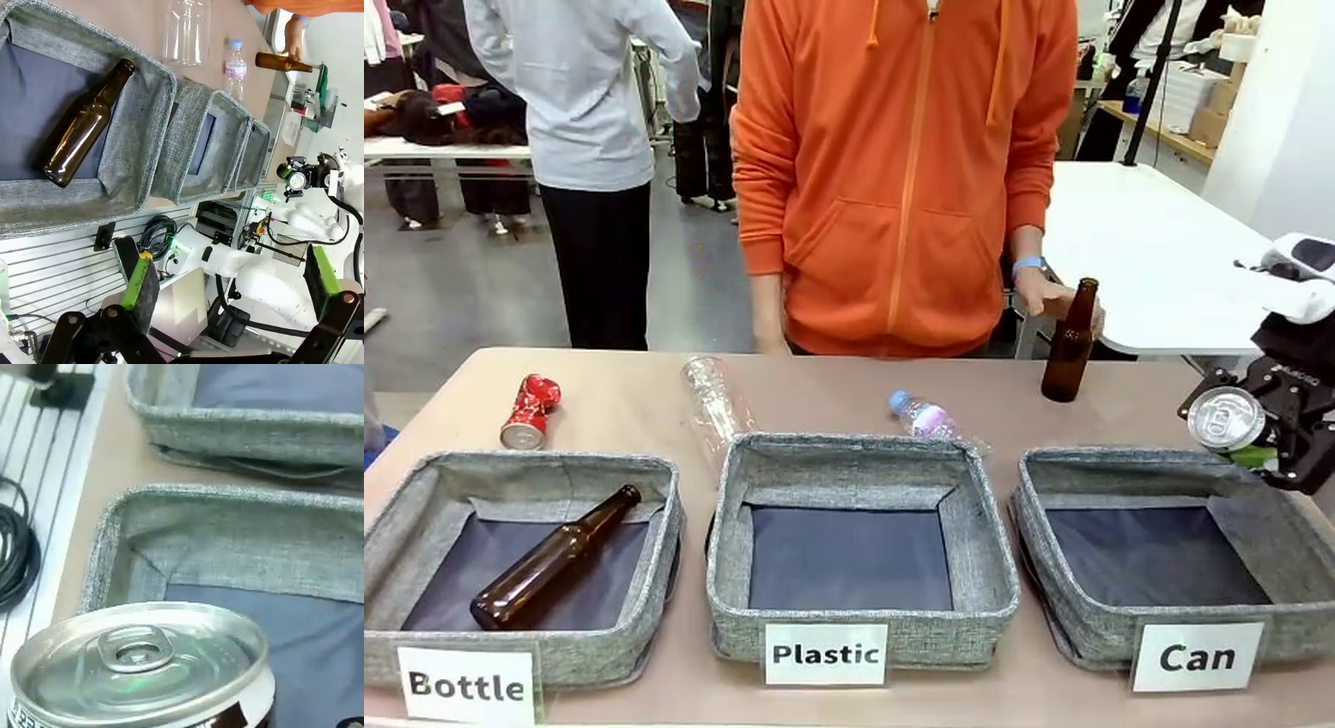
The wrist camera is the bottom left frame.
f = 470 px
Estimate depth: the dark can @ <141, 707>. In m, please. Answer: 0.094 metres
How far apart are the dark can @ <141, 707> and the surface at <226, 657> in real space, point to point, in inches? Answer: 1.0 inches
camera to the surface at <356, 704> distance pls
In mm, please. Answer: 295 millimetres
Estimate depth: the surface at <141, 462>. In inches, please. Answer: 15.1 inches
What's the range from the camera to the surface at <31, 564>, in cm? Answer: 51.9 centimetres
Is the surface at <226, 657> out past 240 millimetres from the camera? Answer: no
